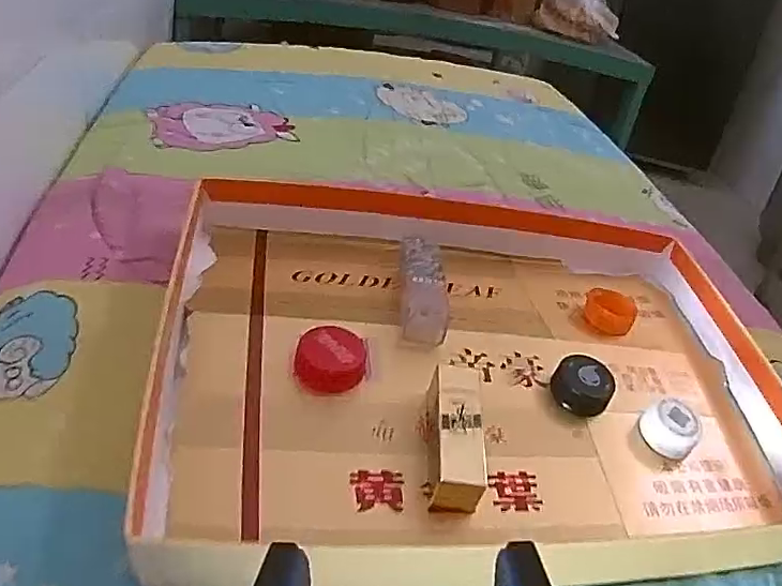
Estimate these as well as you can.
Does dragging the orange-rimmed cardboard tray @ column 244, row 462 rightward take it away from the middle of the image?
no
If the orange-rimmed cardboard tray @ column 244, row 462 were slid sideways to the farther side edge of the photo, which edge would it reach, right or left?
right
